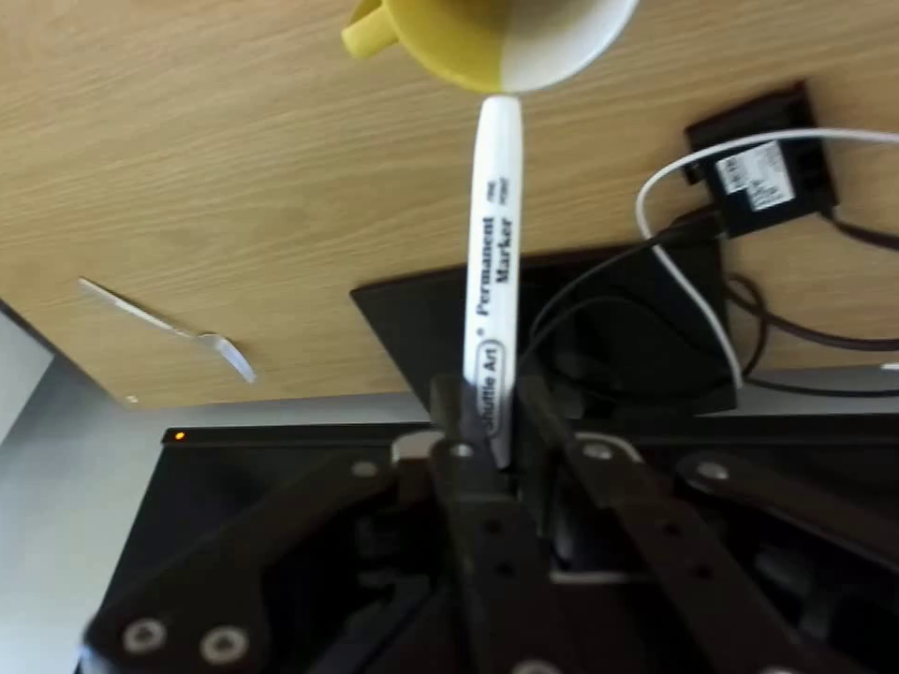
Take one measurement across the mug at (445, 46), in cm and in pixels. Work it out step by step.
Actual span ≈ 11.8 cm
Edge pixels: (346, 46), (606, 46)
Span in pixels = 606 - 346 = 260 px
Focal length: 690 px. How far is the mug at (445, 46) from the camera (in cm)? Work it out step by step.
Depth = focal length × actual span / span in pixels = 690 × 11.8 / 260 = 31.3 cm
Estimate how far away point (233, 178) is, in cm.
52.9
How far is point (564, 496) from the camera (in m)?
0.129
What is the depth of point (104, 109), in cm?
50.3
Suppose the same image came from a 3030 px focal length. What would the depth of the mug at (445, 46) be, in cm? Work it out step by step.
Depth = focal length × actual span / span in pixels = 3030 × 11.8 / 260 = 137.5 cm
